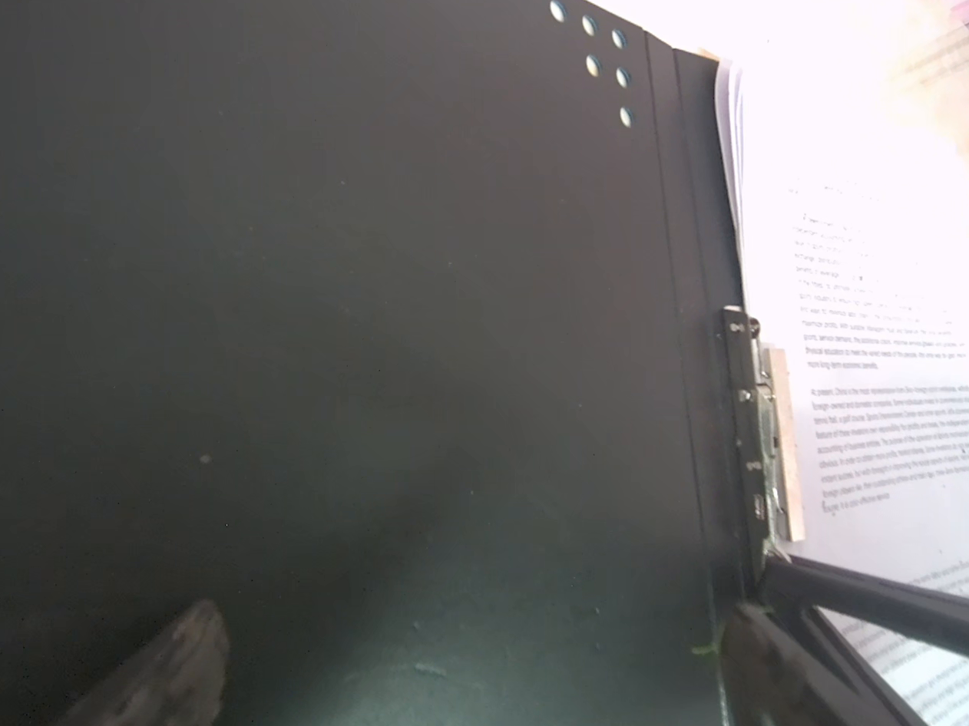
<question>Quick one: depth of the metal spine clip at column 775, row 439?</question>
<answer>Maybe 7.8 inches.</answer>
<question>Determine the axial distance between the fingertips and the top sheet at column 878, row 400.</question>
<answer>6.1 inches along the approach axis.</answer>
<question>I need to line up with the top sheet at column 878, row 400. How far sideways?</question>
<answer>8.3 inches right.</answer>
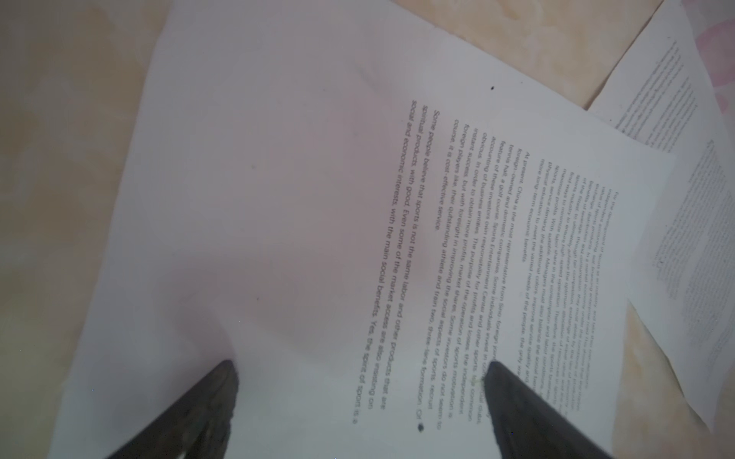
<question>Quick one: depth of the tilted sheet at column 317, row 179?</question>
<answer>Maybe 4.4 inches.</answer>
<question>I need to line up with the tilted sheet at column 317, row 179. How far sideways?</question>
<answer>0.7 inches left.</answer>
